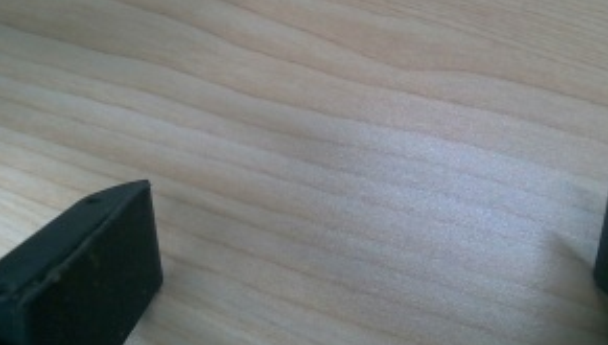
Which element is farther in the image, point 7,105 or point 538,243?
point 7,105

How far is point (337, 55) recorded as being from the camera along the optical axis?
108 millimetres

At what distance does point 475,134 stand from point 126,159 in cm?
7.6

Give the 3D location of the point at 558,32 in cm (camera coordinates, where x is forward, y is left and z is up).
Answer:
(10.6, -6.2, 3.4)

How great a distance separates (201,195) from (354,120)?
3.6 cm

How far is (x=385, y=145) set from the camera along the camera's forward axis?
97 millimetres

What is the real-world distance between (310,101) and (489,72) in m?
0.04

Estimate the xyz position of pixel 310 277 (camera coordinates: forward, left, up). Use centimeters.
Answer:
(8.7, -0.1, -2.0)

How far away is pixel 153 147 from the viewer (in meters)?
0.10

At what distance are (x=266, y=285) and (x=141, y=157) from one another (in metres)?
0.04

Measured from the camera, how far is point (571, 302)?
8.1 centimetres

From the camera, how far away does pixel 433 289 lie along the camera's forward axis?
0.09m

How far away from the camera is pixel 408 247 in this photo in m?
0.09

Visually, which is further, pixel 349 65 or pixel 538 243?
pixel 349 65

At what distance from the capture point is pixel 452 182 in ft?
0.30

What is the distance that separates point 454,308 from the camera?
0.272 ft

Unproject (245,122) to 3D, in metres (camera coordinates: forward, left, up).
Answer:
(0.102, 0.013, 0.011)

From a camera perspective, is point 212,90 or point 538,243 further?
point 212,90

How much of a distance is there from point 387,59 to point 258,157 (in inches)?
1.53

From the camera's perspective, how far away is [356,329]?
0.08 m

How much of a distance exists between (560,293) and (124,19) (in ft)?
0.38
